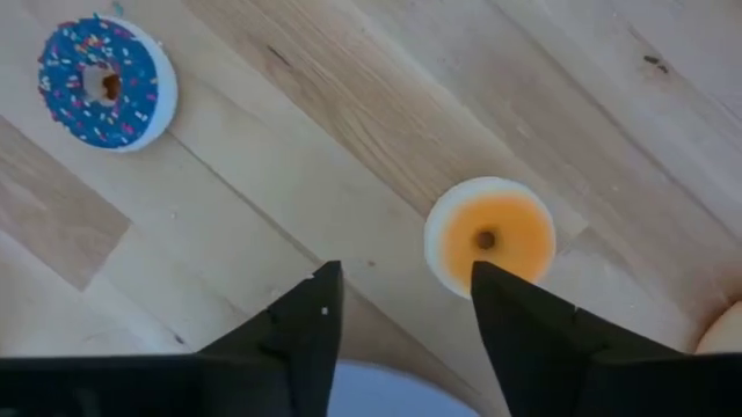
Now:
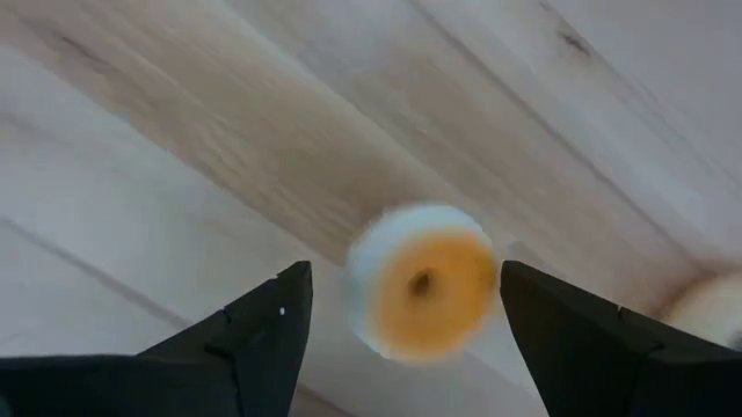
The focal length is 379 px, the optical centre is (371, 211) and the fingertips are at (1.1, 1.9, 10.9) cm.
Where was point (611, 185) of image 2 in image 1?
[684, 189]
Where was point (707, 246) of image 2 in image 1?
out of view
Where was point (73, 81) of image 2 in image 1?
[272, 79]
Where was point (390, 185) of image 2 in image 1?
[485, 169]
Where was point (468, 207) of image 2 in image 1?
[546, 193]
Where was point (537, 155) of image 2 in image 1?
[616, 158]
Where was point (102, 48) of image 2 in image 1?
[295, 57]
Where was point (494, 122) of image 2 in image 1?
[581, 128]
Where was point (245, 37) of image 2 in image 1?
[394, 54]
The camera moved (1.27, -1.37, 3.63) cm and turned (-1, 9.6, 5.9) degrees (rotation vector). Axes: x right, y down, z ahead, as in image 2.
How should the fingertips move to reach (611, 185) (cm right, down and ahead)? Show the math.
Same point in image 1: (684, 189)
Lens distortion: small, but the parallax is too slight for a reliable depth
Estimated depth: about 12.8 cm
Right of the camera = (x - centre x) * depth / focal length = (611 - 371) * 12.8 / 379 = 8.1 cm
Down from the camera = (y - centre y) * depth / focal length = (185 - 211) * 12.8 / 379 = -0.9 cm
From the fingertips = (right, down, depth) - fingertips = (8.1, -0.9, 12.8) - (1.1, 1.9, 10.9) = (7.0, -2.8, 1.9) cm
Between the fingers? no
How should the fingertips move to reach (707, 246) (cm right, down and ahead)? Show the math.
Same point in image 1: out of view, so can't triangulate
Estimated depth: about 13.8 cm
Right of the camera: about 12.4 cm
Down from the camera: about 1.3 cm
From the fingertips = (right, down, depth) - fingertips = (12.4, 1.3, 13.8) - (1.1, 1.9, 10.9) = (11.3, -0.6, 2.9) cm
Between the fingers? no
